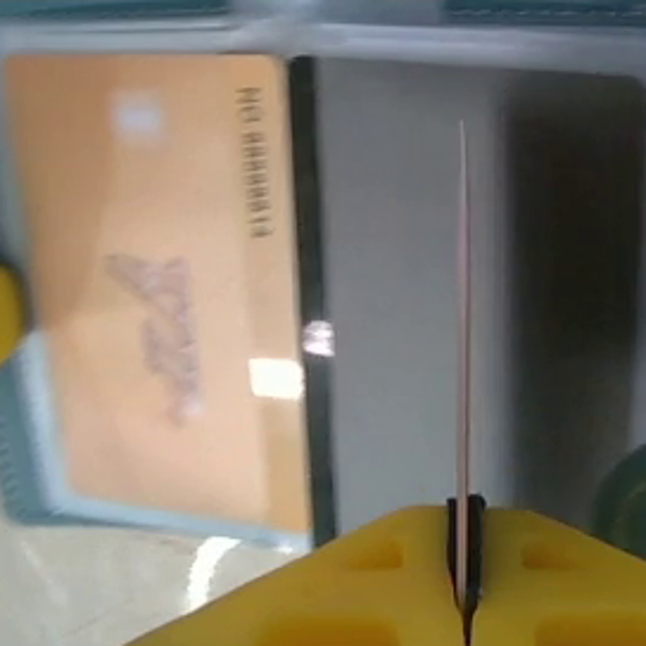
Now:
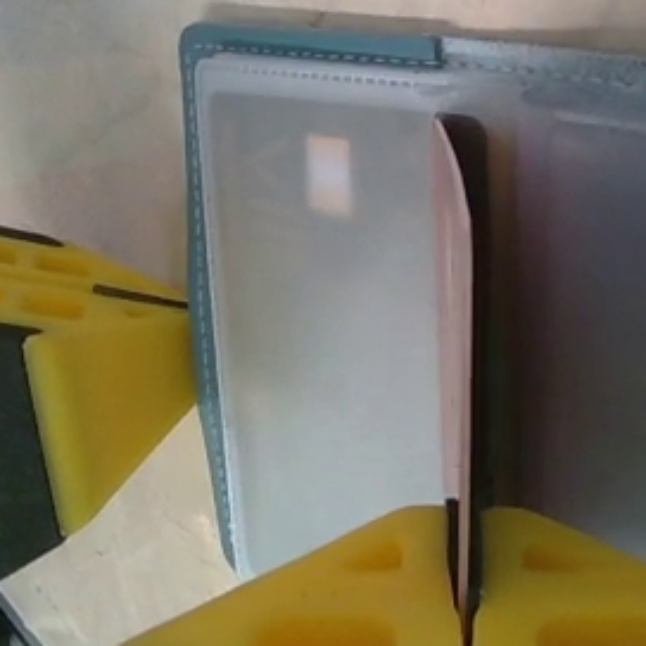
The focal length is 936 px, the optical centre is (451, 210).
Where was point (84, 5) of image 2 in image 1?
out of view
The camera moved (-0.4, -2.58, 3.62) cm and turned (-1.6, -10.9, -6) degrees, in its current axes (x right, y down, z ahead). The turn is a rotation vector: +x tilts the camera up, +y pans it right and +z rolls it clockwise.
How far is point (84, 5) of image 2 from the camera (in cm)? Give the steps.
Match in image 1: out of view, so can't triangulate
Depth by eye ≈ 18.7 cm
